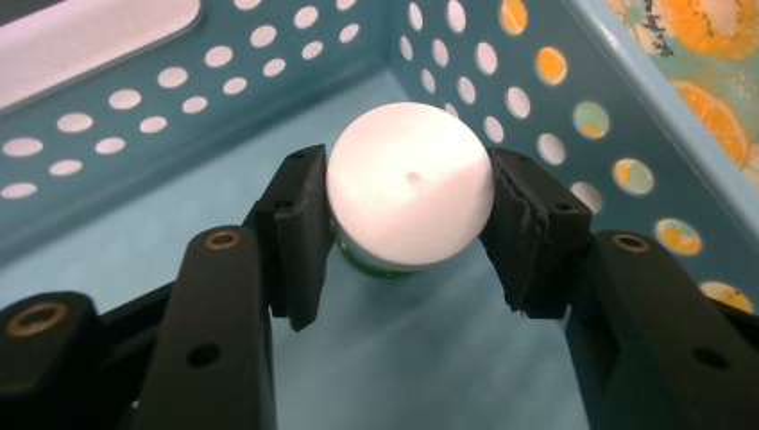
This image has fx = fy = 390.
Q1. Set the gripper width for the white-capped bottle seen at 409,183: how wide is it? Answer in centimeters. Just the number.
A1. 3.7

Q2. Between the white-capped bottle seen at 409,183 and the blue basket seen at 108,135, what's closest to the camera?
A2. white-capped bottle

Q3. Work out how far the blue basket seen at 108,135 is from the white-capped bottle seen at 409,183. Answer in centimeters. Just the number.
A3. 10.1

